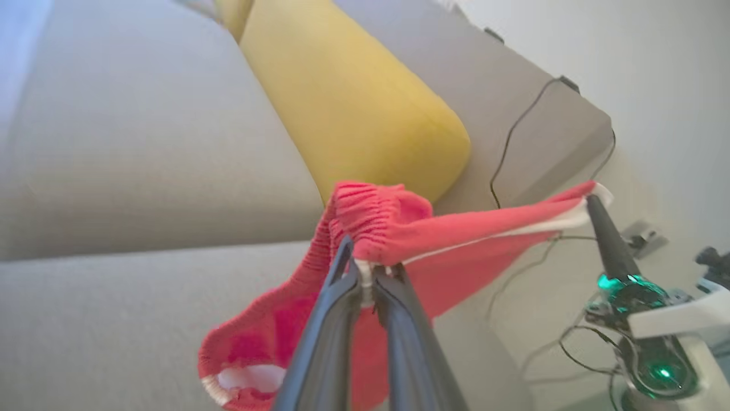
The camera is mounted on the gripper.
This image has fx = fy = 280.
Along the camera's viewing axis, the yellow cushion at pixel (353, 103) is 754 millimeters out.
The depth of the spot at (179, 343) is 299 millimeters.
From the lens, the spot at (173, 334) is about 303 millimeters away.
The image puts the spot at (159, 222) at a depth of 458 millimeters.
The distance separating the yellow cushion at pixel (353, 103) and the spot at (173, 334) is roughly 656 millimeters.
